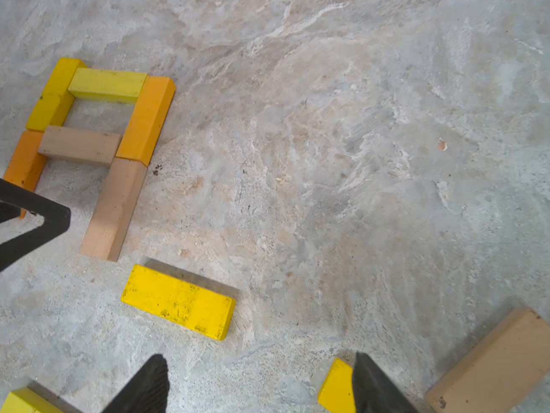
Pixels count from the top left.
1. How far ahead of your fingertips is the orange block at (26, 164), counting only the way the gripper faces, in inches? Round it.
Around 9 in.
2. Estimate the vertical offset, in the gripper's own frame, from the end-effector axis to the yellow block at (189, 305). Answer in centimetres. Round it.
Down by 8 cm.
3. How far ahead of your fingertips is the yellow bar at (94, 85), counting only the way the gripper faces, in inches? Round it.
Around 11 in.
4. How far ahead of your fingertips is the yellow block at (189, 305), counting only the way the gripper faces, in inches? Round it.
Around 4 in.
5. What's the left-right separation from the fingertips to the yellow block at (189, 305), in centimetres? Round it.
Left by 5 cm.
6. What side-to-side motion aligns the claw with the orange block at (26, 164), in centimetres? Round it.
Left by 24 cm.
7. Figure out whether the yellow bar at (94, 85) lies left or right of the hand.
Left.
